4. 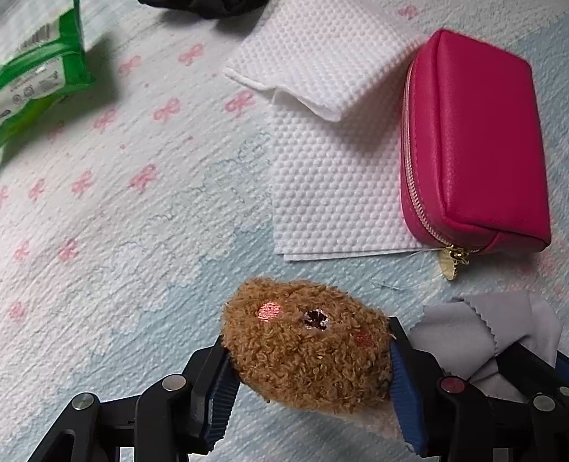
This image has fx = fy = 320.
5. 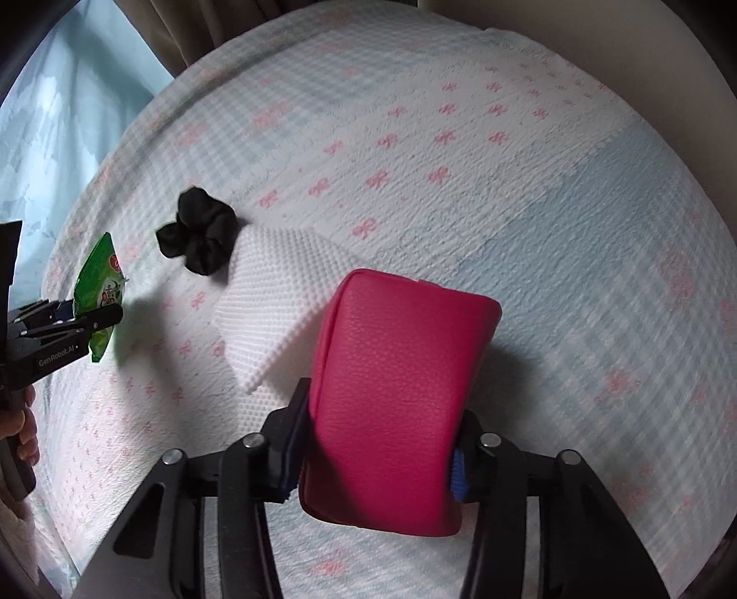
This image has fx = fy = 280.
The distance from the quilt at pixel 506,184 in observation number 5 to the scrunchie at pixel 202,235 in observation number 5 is 0.206 m.
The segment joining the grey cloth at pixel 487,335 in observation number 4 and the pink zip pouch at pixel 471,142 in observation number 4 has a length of 0.081 m.
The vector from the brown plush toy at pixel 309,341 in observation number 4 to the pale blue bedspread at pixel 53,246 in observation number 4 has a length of 0.147 m.
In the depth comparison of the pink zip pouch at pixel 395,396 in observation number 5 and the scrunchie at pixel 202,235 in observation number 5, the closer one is the pink zip pouch.
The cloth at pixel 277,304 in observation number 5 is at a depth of 0.137 m.
